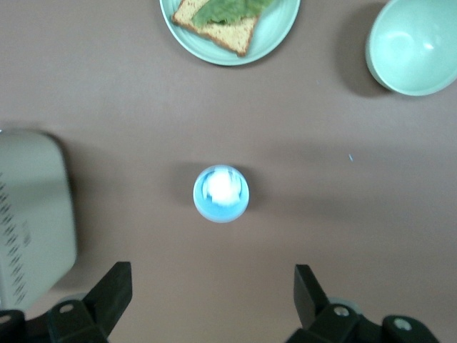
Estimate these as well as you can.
[request] Is the pale green bowl at pixel <411, 43> sitting left or right of the fingertips?
[reply] right
[request] I need the approach-axis distance from the fingertips to the pale green bowl at pixel <411, 43>.
[reply] about 26.3 centimeters
[request] In the image, to point at the pale green bowl at pixel <411, 43>, up or down for the end effector?
[reply] up
